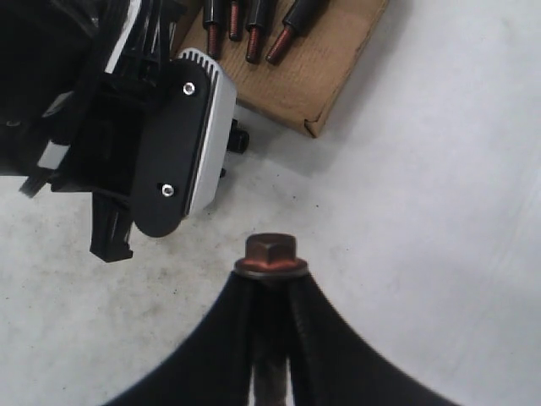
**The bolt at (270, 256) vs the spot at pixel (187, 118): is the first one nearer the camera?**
Yes

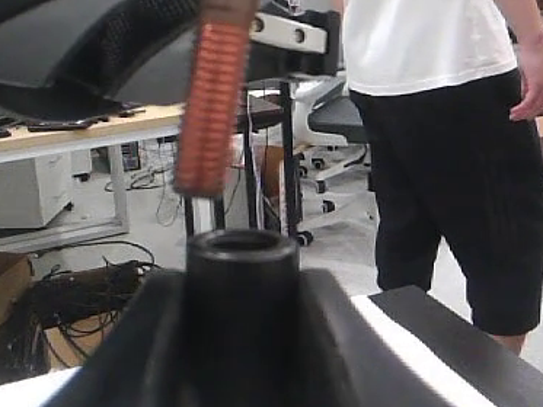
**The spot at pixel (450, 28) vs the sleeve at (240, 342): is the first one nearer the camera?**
No

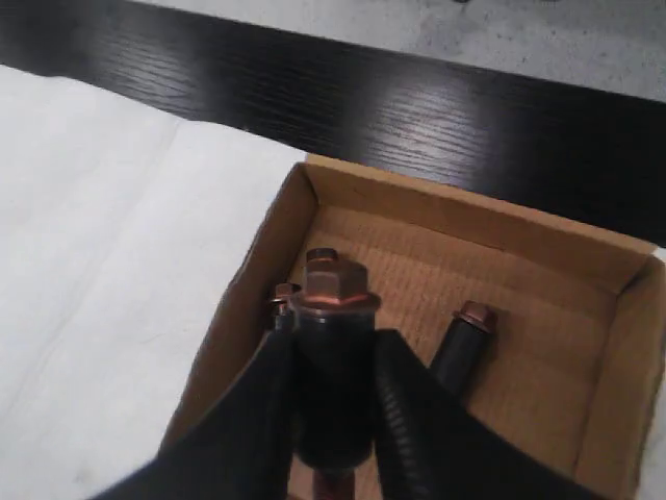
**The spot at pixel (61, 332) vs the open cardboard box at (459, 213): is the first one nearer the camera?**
No

